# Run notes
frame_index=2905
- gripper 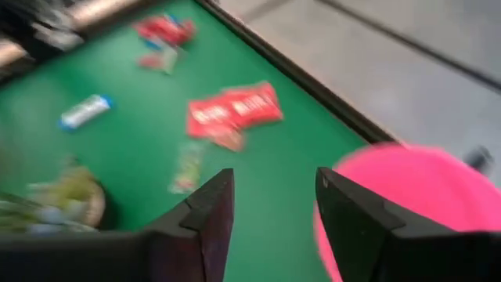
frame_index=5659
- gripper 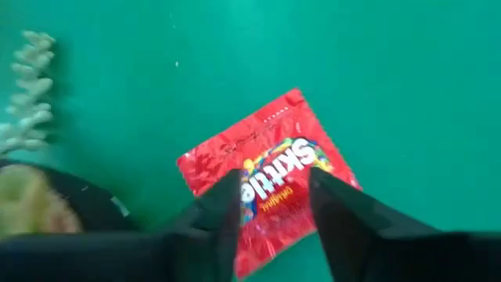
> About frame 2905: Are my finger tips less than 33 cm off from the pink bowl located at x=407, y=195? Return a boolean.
true
